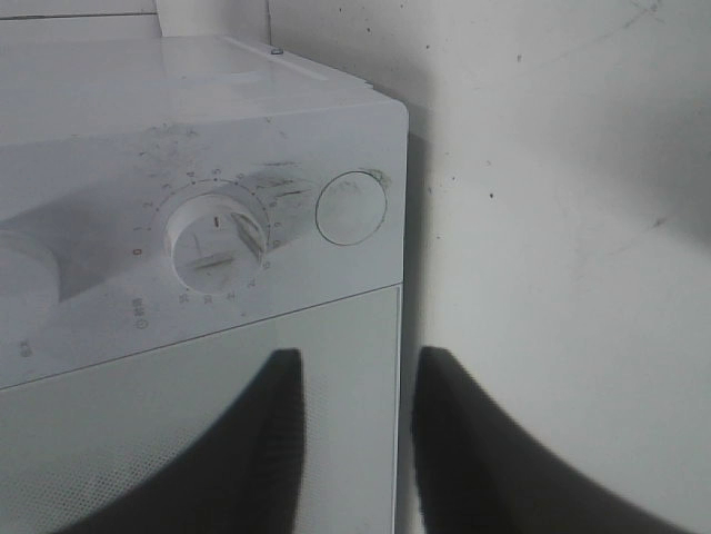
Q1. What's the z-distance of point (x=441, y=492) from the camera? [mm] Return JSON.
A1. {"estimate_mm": 92}

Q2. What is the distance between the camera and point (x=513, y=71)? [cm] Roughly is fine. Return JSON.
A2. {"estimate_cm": 21}

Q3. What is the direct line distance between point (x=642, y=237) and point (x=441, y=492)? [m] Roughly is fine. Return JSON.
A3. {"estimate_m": 0.11}

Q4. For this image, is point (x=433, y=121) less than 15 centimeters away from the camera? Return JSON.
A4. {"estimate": false}

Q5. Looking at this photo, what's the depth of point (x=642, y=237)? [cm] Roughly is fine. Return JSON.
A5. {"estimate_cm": 17}

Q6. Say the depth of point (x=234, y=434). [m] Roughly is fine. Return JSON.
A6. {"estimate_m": 0.08}

